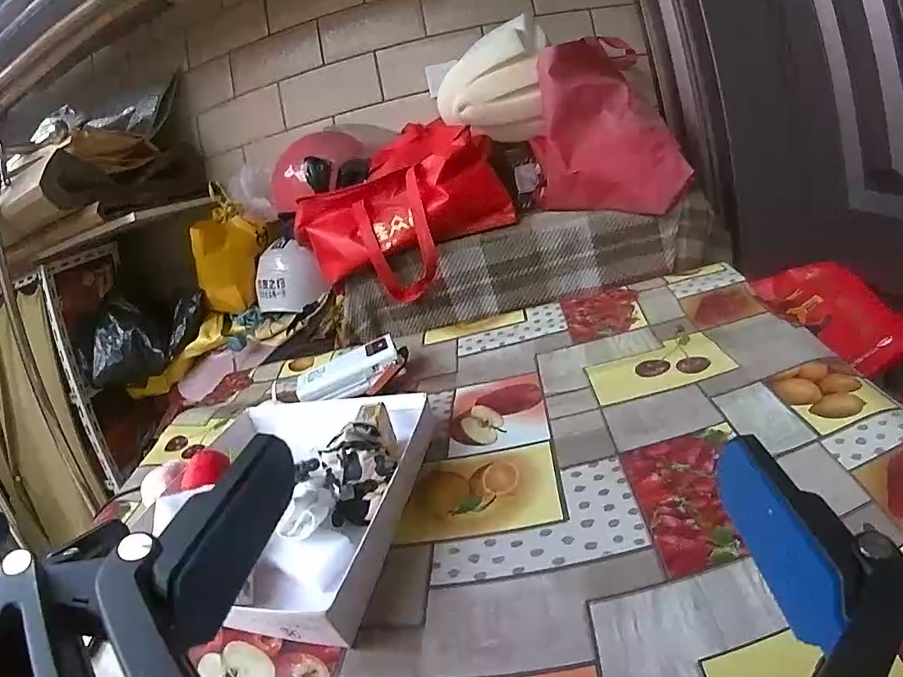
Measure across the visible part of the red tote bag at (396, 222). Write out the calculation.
Real size ≈ 38.2 cm
Opposite edges: (324, 273), (488, 158)
Apparent size = √((488 - 324)² + (273 - 158)²) = 200 px
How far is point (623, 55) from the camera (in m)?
1.046
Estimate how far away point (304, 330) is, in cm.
99.2
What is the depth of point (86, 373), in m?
0.900
